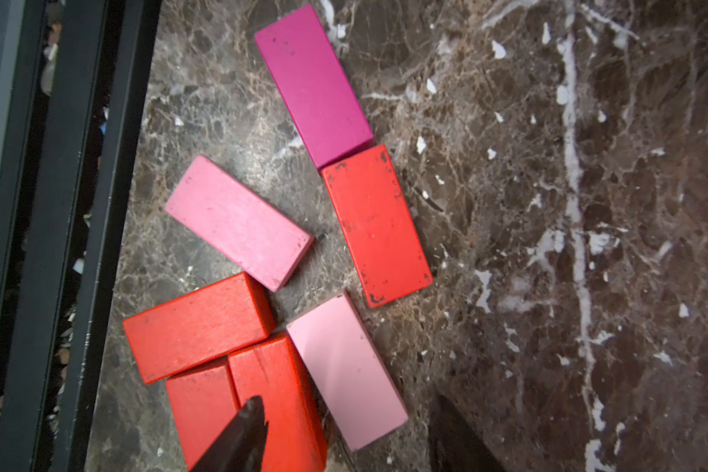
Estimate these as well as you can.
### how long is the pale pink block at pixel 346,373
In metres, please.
around 0.061 m

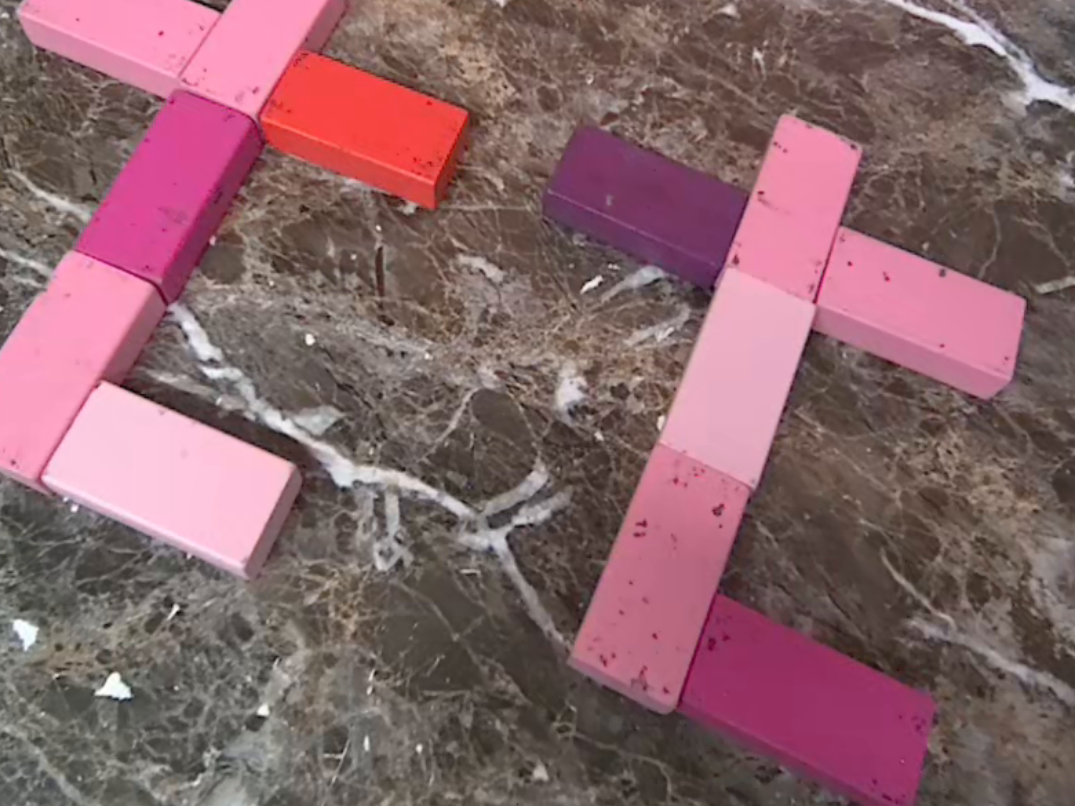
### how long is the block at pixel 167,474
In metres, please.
around 0.063 m

